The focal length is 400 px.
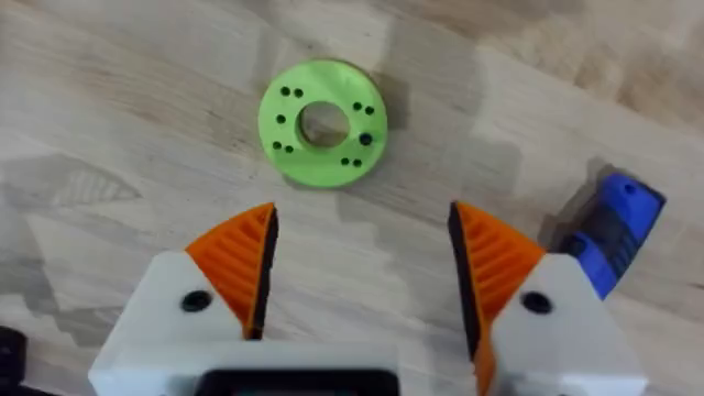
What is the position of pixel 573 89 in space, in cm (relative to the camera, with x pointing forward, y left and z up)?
(28.0, -15.1, 7.1)

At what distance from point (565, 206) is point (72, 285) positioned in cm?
41.9

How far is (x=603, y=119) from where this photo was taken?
0.941ft

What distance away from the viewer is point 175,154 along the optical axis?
30.3cm

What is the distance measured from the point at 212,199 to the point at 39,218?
0.477 feet

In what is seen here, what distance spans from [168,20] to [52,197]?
0.571ft

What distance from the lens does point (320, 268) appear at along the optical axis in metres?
0.339

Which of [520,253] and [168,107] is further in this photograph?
[168,107]

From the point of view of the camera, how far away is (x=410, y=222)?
0.321 m

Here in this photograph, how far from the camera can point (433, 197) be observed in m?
0.312

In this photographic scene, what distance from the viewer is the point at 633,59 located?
27.2 cm

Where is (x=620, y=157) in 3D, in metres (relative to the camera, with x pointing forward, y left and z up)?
(0.298, -0.196, 0.025)

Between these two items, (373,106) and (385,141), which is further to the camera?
(385,141)

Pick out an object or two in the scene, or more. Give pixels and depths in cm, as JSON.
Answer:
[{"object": "green disc", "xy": [322, 122], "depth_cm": 28.9}]

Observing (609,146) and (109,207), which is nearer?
(609,146)

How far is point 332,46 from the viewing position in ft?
0.891

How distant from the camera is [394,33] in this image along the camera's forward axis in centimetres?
26.8

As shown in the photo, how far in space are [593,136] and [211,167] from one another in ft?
0.930
